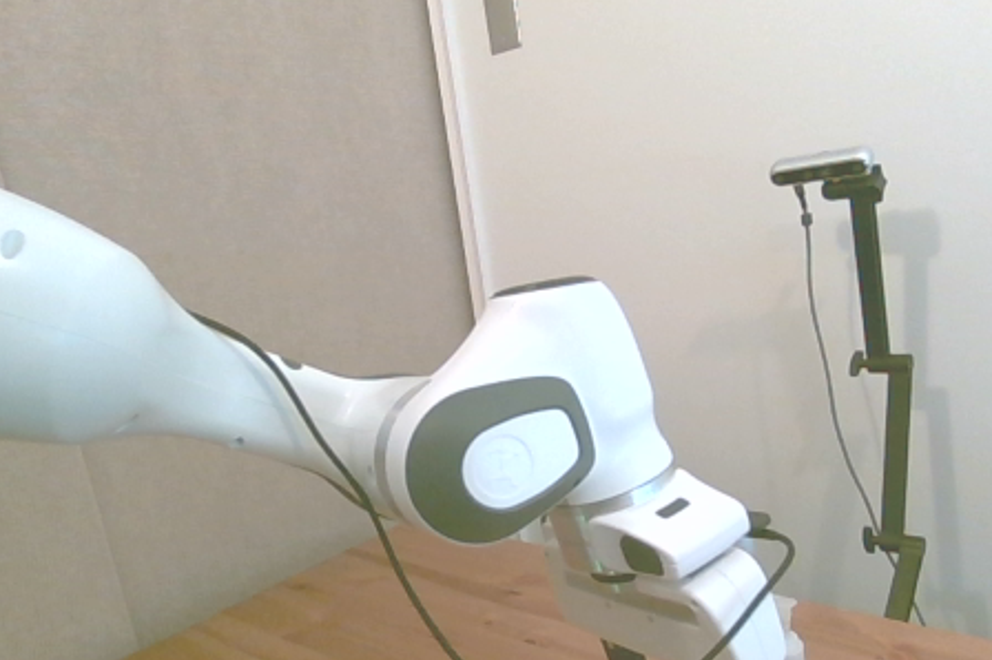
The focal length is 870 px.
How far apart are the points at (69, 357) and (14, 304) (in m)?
0.029
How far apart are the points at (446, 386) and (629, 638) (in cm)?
22.8
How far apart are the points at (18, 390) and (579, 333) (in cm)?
27.5
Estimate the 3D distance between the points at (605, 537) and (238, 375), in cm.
23.4
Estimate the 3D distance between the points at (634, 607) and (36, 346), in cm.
36.9
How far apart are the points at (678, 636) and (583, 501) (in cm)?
10.2
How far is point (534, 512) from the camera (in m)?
0.475
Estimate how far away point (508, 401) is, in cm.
46.0
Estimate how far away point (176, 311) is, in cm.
44.1
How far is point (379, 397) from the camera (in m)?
0.535
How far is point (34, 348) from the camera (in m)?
0.353
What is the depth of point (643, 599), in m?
0.553
